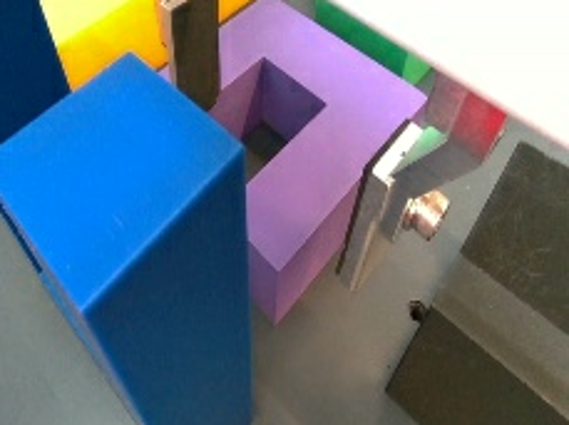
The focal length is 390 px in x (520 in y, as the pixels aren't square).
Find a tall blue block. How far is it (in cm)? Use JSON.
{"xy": [127, 197], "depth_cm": 5.6}
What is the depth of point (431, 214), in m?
0.113
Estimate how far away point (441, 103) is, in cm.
9.3
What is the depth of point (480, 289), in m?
0.155
